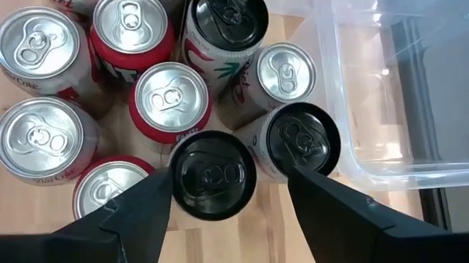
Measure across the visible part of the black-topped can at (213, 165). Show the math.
Actual span ~ 5.5 cm
Opposite edges: (213, 131), (213, 220)
Apparent span = 220 - 131 = 89 px
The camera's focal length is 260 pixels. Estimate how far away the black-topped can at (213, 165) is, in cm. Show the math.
Depth = focal length * actual span / apparent span = 260 * 5.5 / 89 = 16.1 cm
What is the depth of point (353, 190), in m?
0.083
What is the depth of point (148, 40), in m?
0.203
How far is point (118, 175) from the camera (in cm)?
18.4
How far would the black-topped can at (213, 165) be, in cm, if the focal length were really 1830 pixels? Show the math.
Depth = focal length * actual span / apparent span = 1830 * 5.5 / 89 = 113.1 cm
